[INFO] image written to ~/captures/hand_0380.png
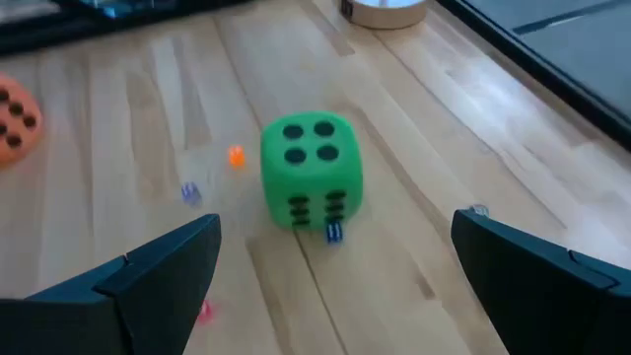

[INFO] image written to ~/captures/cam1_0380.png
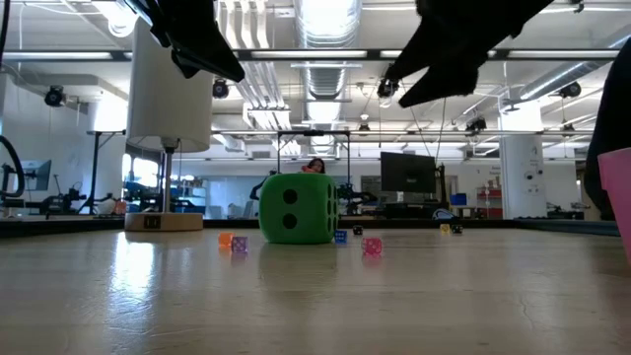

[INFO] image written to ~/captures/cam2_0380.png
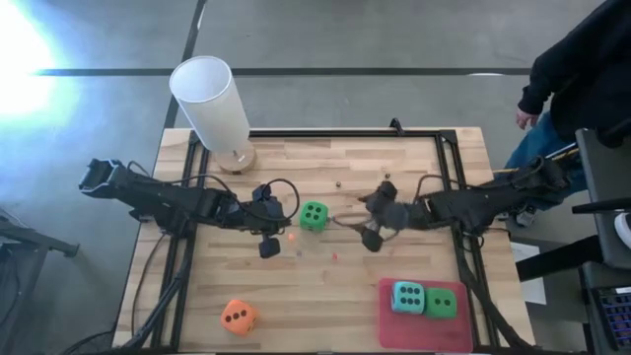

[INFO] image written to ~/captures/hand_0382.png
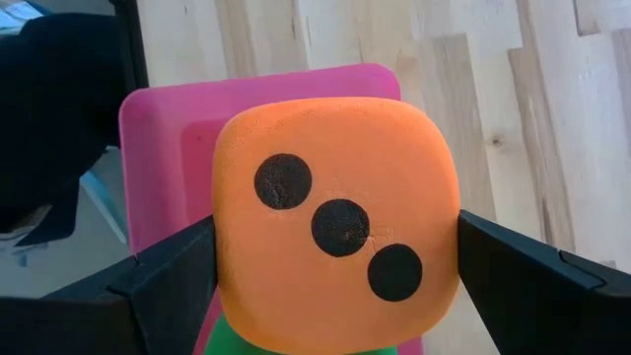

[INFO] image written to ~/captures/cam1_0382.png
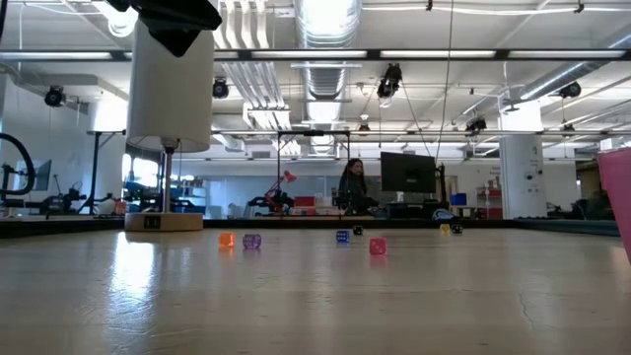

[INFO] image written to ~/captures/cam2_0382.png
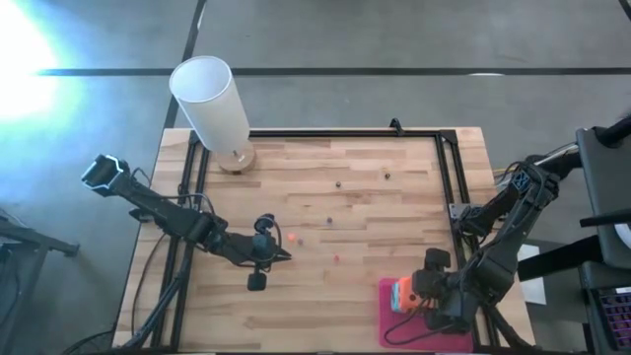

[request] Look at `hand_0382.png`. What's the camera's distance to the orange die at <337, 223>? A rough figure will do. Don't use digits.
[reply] Nine centimetres
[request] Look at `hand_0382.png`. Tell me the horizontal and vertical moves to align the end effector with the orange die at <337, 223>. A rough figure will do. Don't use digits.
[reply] Zero centimetres to the left, one centimetre up
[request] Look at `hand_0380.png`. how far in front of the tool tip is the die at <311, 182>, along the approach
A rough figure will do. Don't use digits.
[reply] Twelve centimetres
